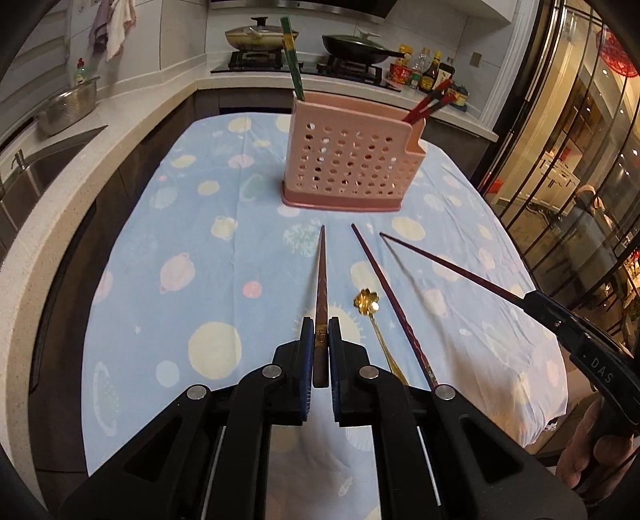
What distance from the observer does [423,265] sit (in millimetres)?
306

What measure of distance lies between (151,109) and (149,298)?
47.5 centimetres

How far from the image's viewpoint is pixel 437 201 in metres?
0.415

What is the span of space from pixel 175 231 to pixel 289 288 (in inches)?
6.30

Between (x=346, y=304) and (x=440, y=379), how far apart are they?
0.430ft

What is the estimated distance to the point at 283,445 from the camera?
0.515ft

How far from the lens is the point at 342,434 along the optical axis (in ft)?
0.560

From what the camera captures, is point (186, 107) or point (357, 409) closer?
point (357, 409)

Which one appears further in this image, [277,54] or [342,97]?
[277,54]

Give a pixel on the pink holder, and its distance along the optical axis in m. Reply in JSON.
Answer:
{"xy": [348, 160], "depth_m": 0.280}

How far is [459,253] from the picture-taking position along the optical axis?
338mm

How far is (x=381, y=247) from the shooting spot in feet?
1.024

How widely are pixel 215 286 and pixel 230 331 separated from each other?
0.052m

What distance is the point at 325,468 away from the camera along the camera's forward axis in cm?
14.9

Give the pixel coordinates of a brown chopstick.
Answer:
[321,276]

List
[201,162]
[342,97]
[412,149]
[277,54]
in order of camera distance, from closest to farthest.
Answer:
[342,97]
[412,149]
[201,162]
[277,54]

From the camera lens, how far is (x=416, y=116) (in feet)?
0.772

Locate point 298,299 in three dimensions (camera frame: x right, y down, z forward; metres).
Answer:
(-0.022, 0.040, 0.245)

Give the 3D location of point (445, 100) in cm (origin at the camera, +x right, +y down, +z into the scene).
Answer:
(13.9, -17.7, 20.6)
